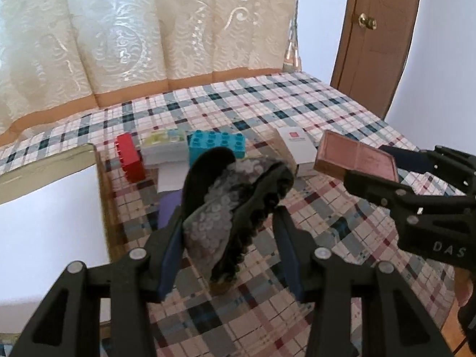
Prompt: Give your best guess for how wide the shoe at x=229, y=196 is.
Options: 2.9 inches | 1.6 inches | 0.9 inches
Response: 1.6 inches

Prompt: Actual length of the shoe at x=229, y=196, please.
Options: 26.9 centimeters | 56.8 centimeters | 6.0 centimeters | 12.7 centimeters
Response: 6.0 centimeters

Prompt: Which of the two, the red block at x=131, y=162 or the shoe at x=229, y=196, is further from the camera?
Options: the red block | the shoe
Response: the red block

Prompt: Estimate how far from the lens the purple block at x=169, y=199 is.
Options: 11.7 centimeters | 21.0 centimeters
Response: 21.0 centimeters

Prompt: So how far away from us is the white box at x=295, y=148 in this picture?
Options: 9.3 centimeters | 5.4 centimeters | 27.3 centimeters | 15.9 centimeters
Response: 27.3 centimeters

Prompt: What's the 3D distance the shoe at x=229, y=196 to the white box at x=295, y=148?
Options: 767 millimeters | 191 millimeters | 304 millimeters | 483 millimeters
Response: 191 millimeters

